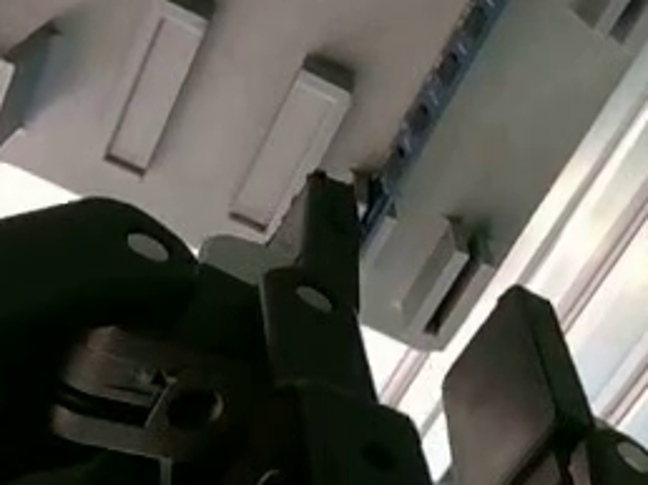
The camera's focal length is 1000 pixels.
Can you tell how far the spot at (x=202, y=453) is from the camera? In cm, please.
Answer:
10.9
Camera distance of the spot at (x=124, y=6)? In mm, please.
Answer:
308
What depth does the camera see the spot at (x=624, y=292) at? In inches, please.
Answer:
13.7
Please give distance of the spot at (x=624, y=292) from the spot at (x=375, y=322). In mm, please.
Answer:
88
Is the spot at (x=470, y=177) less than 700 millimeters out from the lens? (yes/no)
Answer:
Yes
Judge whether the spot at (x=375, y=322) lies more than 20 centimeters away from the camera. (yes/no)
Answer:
Yes
